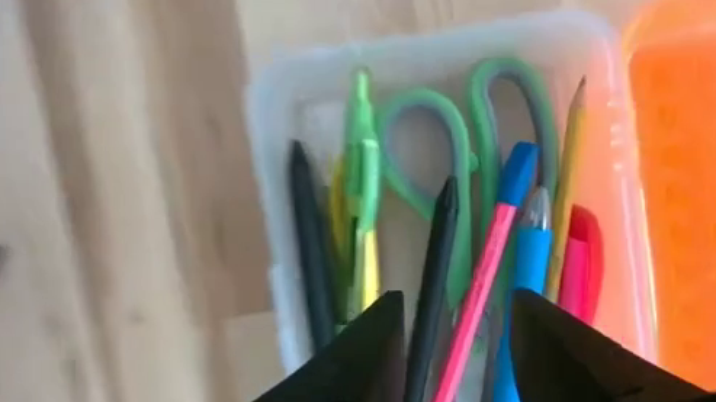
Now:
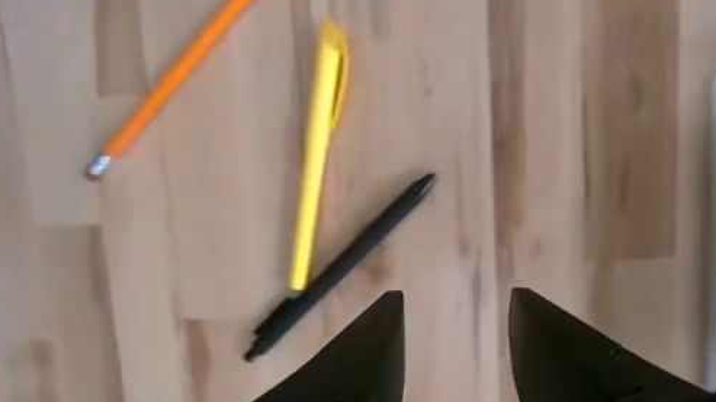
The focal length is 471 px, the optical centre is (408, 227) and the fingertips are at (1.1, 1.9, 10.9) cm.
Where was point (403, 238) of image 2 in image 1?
out of view
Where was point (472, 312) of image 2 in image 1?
out of view
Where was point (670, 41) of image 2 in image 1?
[236, 71]
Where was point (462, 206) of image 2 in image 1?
[42, 279]
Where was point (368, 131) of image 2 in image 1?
out of view
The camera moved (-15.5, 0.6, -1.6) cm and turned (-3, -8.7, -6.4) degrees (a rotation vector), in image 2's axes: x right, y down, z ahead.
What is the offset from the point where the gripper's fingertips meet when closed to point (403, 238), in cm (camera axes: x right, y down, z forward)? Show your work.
Match in image 1: out of view, so can't triangulate
Depth by eye ≈ 24.6 cm
Right of the camera = (x - centre x) · depth / focal length = (403 - 408) · 24.6 / 471 = -0.3 cm
Down from the camera = (y - centre y) · depth / focal length = (238 - 227) · 24.6 / 471 = 0.6 cm
Offset = (right, down, depth) - fingertips = (-0.3, 0.6, 24.6) - (1.1, 1.9, 10.9) = (-1.4, -1.3, 13.7) cm
If I closed now, would that point be between the fingertips? no
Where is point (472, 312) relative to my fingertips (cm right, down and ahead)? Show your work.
Match in image 1: out of view, so can't triangulate
Depth by eye ≈ 24.6 cm
Right of the camera = (x - centre x) · depth / focal length = (472 - 408) · 24.6 / 471 = 3.3 cm
Down from the camera = (y - centre y) · depth / focal length = (312 - 227) · 24.6 / 471 = 4.4 cm
Offset = (right, down, depth) - fingertips = (3.3, 4.4, 24.6) - (1.1, 1.9, 10.9) = (2.2, 2.5, 13.7) cm
If I closed now, would that point be between the fingertips? no
